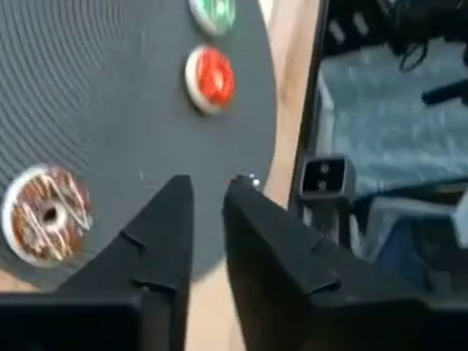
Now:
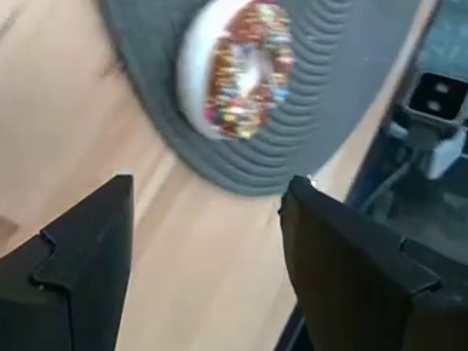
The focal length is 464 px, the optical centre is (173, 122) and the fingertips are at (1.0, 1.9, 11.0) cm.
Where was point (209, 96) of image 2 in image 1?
[18, 241]
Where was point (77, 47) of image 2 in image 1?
out of view
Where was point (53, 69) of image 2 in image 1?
out of view
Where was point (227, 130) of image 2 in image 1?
[42, 258]
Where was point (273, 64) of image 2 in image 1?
[71, 207]
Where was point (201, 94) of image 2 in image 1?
[14, 241]
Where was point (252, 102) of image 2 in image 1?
[60, 235]
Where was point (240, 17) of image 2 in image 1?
[26, 187]
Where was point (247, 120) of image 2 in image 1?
[57, 248]
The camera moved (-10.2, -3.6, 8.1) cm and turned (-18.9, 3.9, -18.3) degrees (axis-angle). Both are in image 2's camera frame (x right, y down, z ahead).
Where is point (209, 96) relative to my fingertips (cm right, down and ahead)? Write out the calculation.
Match in image 1: (18, 241)
Lens distortion: small
Corrected for the turn = (18, 241) rotated by (18.9, -3.9, 18.3) degrees = (-21, 29)
Disparity in x = -21 - 209 = -230 px
Pixels from centre = -21 - 173 = -194 px
Depth = (focal length * move right - pixels from centre * move ahead) / disparity = (464 * (-10.2) - (-194) * 8.1) / (-230) = (-4732.8 - (-1571.4)) / (-230) = -3161.4 / (-230) = 13.7 cm
Right of the camera = (x - centre x) * depth / focal length = (209 - 173) * 13.7 / 464 = 1.1 cm
Down from the camera = (y - centre y) * depth / focal length = (96 - 122) * 13.7 / 464 = -0.8 cm
From the fingertips = (right, down, depth) - fingertips = (1.1, -0.8, 13.7) - (1.0, 1.9, 11.0) = (0.1, -2.7, 2.7) cm
Is that point where the fingertips would close? no
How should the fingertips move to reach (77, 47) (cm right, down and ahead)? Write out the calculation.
Match in image 1: out of view, so can't triangulate
Depth: about 11.5 cm
Right of the camera = (x - centre x) * depth / focal length = (77 - 173) * 11.5 / 464 = -2.4 cm
Down from the camera = (y - centre y) * depth / focal length = (47 - 122) * 11.5 / 464 = -1.9 cm
From the fingertips = (right, down, depth) - fingertips = (-2.4, -1.9, 11.5) - (1.0, 1.9, 11.0) = (-3.4, -3.8, 0.5) cm
Is that point where the fingertips would close? no
